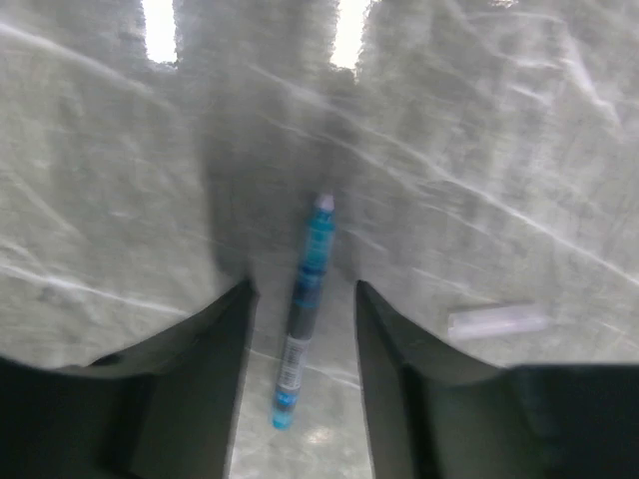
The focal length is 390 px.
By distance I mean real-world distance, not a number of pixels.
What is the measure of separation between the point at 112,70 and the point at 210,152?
3.4 cm

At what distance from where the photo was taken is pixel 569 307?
0.573ft

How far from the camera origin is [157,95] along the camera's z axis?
0.113 meters

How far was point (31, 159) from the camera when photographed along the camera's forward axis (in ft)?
0.388

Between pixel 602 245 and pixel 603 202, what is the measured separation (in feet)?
0.070

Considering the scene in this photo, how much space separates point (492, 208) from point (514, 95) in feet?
0.131

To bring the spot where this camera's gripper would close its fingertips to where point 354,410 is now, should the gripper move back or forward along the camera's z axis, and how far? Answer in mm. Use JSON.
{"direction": "forward", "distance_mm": 47}

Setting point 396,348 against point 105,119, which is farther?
point 105,119

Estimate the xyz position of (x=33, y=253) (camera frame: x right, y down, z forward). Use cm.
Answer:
(-9.9, 0.4, 13.4)

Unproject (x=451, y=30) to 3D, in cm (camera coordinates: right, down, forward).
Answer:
(3.9, -6.1, 11.2)

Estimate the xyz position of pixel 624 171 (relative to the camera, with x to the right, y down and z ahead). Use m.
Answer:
(0.112, -0.026, 0.141)

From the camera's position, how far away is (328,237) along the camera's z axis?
0.461ft

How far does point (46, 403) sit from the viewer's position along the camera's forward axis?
0.145ft

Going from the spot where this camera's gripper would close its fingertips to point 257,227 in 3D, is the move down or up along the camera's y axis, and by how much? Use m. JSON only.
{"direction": "up", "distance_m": 0.023}

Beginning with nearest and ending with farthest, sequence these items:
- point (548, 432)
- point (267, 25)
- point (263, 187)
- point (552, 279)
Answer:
point (548, 432) < point (267, 25) < point (263, 187) < point (552, 279)

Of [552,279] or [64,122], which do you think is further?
[552,279]

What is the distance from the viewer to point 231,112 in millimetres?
117

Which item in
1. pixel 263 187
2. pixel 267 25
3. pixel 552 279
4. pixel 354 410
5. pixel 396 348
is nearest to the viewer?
pixel 396 348

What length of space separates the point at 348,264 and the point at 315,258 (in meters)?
0.016

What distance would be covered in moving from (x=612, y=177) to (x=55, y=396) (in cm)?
17.5

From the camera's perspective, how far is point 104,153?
120mm

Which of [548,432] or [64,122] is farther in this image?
[64,122]

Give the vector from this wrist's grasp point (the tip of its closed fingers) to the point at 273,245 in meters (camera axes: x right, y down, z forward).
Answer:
(-0.010, -0.016, -0.007)

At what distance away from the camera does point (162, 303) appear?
15.1 centimetres

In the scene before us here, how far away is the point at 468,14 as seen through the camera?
11.0 cm

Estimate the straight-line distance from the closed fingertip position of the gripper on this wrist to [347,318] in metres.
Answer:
0.028

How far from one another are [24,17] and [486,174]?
0.144m
